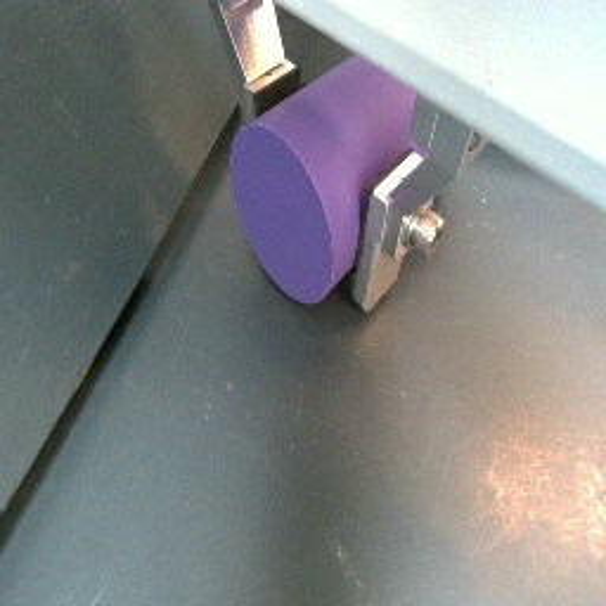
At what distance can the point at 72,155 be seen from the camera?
129mm

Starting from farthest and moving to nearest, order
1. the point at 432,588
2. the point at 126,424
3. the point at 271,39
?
the point at 271,39
the point at 126,424
the point at 432,588

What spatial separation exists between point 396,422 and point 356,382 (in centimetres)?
1.6

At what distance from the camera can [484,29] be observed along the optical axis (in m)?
0.063

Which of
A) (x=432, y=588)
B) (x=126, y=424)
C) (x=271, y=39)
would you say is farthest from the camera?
(x=271, y=39)

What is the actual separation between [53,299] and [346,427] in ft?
0.320

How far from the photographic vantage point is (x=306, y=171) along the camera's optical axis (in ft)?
0.378

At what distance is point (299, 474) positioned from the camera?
111 mm

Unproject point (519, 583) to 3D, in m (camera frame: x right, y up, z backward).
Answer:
(0.059, -0.055, -0.097)

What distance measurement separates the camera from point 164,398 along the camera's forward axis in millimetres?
123

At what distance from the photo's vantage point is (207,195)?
17.5 centimetres

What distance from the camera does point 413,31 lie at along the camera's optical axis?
0.230 feet

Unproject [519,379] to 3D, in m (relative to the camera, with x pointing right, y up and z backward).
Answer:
(0.077, -0.019, -0.127)

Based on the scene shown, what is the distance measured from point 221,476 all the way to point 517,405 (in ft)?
0.319

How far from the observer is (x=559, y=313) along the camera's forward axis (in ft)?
0.464

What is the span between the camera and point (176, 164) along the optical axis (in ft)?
0.532

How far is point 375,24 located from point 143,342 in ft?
0.350

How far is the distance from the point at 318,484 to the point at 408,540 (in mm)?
27

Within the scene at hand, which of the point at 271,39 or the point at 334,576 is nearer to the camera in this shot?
the point at 334,576

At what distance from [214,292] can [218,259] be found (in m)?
0.014

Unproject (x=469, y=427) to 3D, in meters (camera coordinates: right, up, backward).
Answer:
(0.056, -0.029, -0.118)

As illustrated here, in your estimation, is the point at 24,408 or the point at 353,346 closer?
the point at 24,408

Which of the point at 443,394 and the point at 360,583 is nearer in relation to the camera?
the point at 360,583
